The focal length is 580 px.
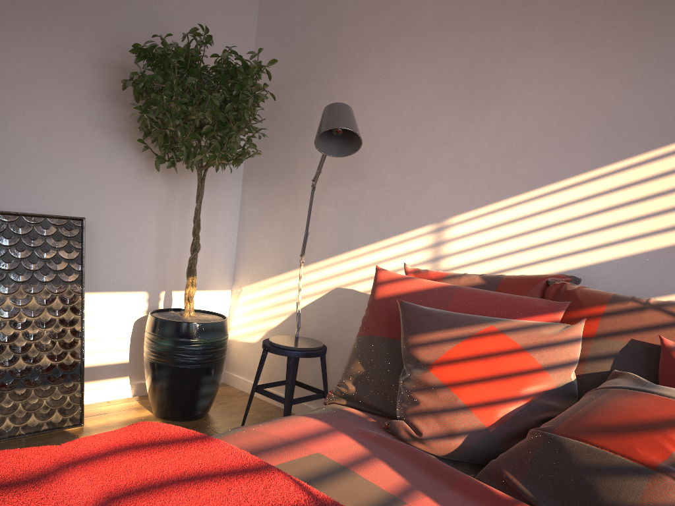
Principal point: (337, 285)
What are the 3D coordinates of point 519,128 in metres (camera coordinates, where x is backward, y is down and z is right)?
(-2.48, -0.67, 0.77)

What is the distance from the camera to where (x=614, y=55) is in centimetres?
222

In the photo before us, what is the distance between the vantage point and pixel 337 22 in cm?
317

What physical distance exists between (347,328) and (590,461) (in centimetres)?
193

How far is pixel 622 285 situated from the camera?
2210 millimetres

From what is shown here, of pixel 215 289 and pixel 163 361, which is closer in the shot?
pixel 163 361

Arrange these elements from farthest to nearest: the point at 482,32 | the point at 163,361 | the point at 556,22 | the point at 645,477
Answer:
1. the point at 163,361
2. the point at 482,32
3. the point at 556,22
4. the point at 645,477

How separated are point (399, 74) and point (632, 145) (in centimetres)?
119

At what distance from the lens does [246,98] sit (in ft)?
9.41

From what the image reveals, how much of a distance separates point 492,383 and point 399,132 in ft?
5.22

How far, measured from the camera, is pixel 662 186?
212 cm

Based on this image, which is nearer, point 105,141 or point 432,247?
point 432,247

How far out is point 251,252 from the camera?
366cm

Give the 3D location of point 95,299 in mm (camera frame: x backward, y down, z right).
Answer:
(-3124, 77, -1296)

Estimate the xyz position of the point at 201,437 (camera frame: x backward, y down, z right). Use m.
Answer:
(-1.31, 0.34, -0.31)

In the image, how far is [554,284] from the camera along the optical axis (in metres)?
2.16

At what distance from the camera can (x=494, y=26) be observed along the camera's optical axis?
255 cm

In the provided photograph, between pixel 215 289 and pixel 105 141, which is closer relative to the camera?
pixel 105 141

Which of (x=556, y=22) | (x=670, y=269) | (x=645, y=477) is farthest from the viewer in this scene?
(x=556, y=22)

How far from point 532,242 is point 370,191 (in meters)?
0.92

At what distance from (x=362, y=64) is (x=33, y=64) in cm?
159

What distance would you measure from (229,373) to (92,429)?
1089 mm

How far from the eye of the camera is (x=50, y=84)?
2795mm
